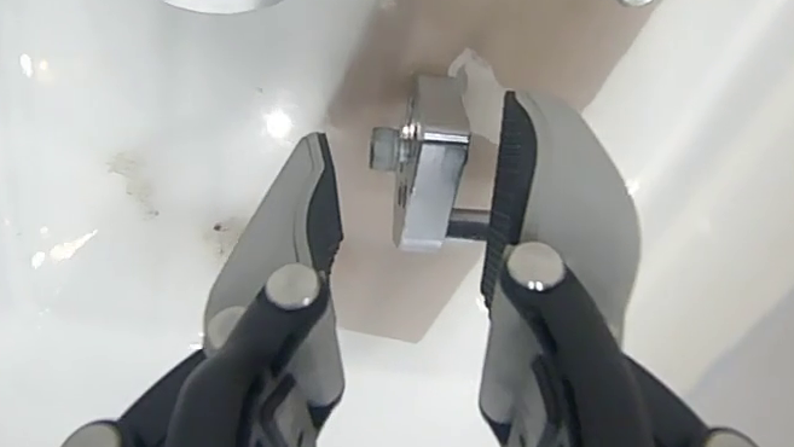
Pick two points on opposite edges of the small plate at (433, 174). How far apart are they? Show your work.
Actual size ≈ 3.5 cm
Edge pixels: (413, 92), (434, 249)
Apparent size = √((434 − 413)² + (249 − 92)²) = 158 px
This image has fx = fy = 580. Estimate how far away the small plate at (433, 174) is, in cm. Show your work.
Depth = focal length × actual size ÷ apparent size = 580 × 3.5 ÷ 158 = 12.8 cm
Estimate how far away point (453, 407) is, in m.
0.236
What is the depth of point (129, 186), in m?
0.151
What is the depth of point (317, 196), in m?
0.109
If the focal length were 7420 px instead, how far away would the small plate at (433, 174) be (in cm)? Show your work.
Depth = focal length × actual size ÷ apparent size = 7420 × 3.5 ÷ 158 = 164.4 cm
